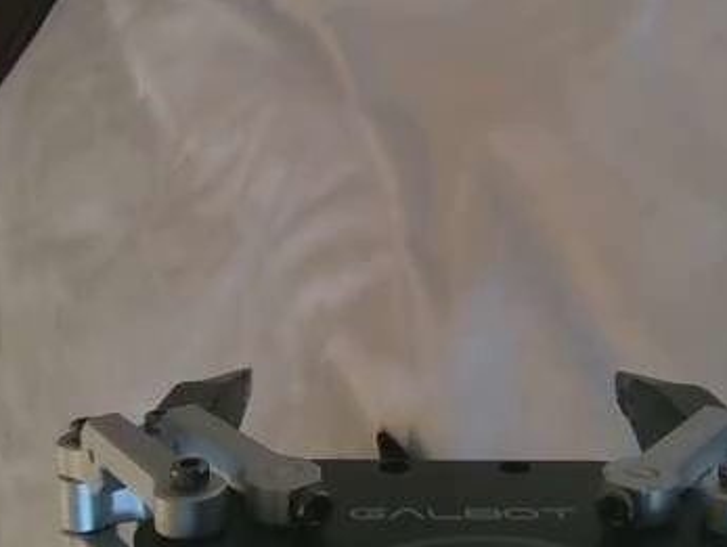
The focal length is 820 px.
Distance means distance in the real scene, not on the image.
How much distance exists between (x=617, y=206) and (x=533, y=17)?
129mm

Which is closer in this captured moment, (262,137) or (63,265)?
(262,137)

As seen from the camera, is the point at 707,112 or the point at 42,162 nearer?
the point at 707,112

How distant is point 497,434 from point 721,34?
0.152m

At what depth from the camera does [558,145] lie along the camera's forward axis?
0.301m

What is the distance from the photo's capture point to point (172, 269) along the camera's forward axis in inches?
21.20

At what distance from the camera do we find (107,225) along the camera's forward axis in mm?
664

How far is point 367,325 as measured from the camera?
367 mm

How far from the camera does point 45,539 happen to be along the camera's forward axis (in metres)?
0.531

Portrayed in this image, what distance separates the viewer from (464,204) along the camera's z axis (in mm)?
331

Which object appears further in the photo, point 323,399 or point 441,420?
point 323,399

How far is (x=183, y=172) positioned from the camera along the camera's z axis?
1.908ft

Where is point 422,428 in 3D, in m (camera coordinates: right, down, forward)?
(0.022, 0.056, 0.307)

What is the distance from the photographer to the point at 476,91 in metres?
0.366

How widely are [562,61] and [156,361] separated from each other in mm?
312

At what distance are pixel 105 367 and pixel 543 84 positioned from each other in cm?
36.7

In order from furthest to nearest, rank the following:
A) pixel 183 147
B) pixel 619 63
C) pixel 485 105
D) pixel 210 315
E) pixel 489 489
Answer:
1. pixel 183 147
2. pixel 210 315
3. pixel 485 105
4. pixel 619 63
5. pixel 489 489

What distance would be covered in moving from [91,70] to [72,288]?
0.357 m

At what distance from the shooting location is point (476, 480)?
13.9cm

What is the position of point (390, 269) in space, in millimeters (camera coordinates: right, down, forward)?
(12, -2, 367)

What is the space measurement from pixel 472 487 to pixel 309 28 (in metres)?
0.422

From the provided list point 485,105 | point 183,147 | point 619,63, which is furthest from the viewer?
point 183,147

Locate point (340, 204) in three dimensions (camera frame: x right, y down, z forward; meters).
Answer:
(-0.011, -0.036, 0.420)
